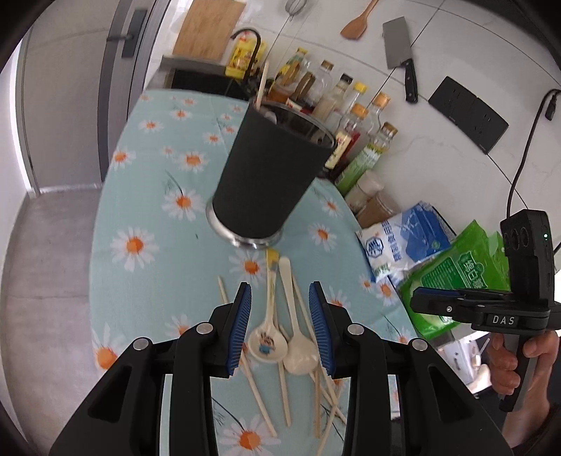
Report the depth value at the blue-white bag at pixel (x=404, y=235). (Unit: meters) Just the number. 0.363
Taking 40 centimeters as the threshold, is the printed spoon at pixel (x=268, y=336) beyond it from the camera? no
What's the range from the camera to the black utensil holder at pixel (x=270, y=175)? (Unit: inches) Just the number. 8.3
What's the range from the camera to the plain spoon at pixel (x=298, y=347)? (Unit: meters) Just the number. 0.214
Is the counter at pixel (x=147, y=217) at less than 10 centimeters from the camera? no
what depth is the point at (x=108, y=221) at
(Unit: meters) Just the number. 0.209
